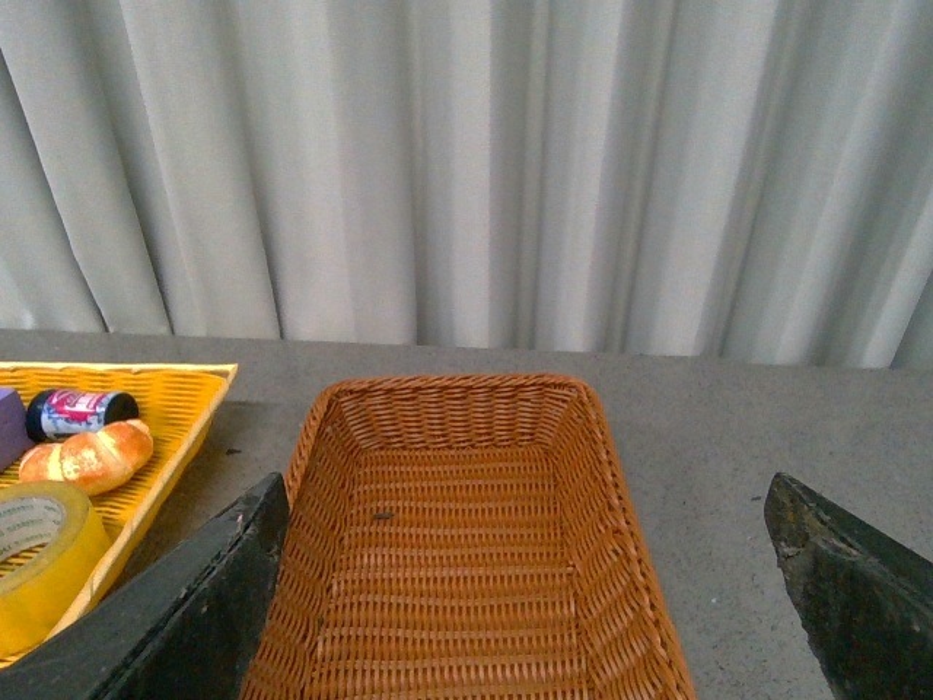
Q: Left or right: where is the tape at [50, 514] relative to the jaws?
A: left
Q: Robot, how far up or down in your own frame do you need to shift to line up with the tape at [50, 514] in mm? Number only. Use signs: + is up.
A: -225
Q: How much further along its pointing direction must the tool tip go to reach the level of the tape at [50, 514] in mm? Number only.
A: 214
